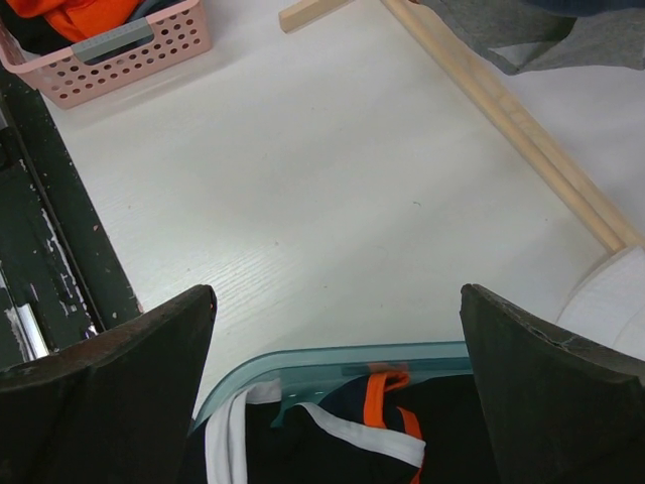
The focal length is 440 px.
How far to the left or right of where the gripper is pointing is the white cloth seen at [626, 312]?
Right by 0.281 meters

L/R offset to the teal bin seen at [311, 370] from the tips?
Left by 0.022 meters

What forward advance puts the fingertips level with the teal bin?
0.066 meters

how far forward along the gripper's pointing direction is the white cloth seen at [626, 312] relative to the finger tips
0.134 meters

